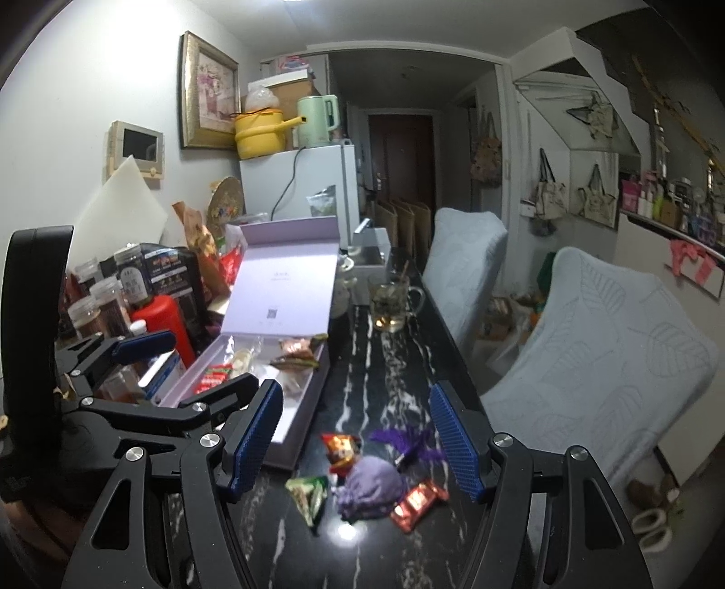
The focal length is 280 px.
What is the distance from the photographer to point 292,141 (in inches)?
45.02

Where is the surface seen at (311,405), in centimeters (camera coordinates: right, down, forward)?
(-6.6, 13.9, 38.6)

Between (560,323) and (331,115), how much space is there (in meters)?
1.128

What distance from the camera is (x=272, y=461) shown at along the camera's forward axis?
12.16 inches

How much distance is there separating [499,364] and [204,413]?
5.554 ft

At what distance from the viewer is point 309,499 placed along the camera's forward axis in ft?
0.815

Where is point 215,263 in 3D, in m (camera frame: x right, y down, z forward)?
(-0.312, -0.100, 0.556)

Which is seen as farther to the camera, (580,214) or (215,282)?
(580,214)

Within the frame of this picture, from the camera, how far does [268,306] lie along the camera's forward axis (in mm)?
516

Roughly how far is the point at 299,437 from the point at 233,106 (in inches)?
53.81

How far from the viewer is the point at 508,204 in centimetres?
167.1

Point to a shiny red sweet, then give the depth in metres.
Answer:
(418, 497), 0.254 metres

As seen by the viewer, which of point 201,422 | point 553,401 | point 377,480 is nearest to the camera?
point 201,422

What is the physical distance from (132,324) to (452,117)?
12.254ft

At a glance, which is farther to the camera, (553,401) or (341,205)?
(341,205)

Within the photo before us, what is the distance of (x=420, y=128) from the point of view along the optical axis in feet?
10.598

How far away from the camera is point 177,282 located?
510 millimetres

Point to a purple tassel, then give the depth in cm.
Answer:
(408,442), 31.8 cm

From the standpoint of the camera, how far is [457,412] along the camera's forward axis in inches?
3.64
